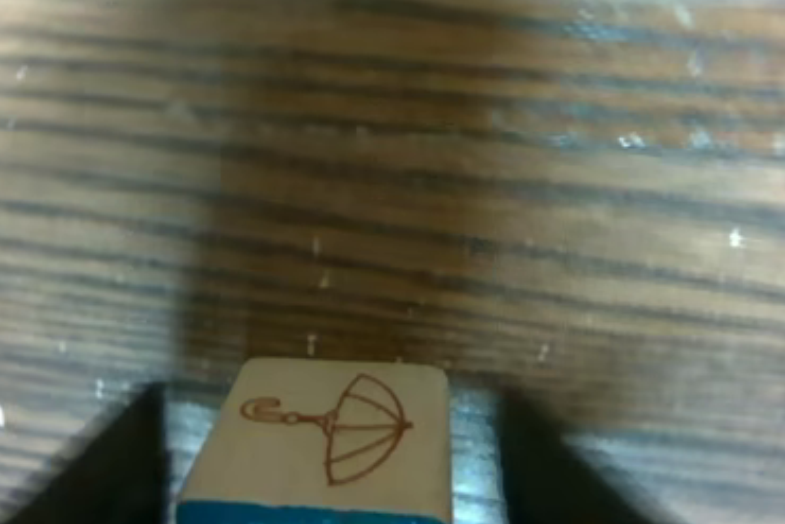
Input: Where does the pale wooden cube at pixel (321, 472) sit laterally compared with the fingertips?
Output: Left 3 mm
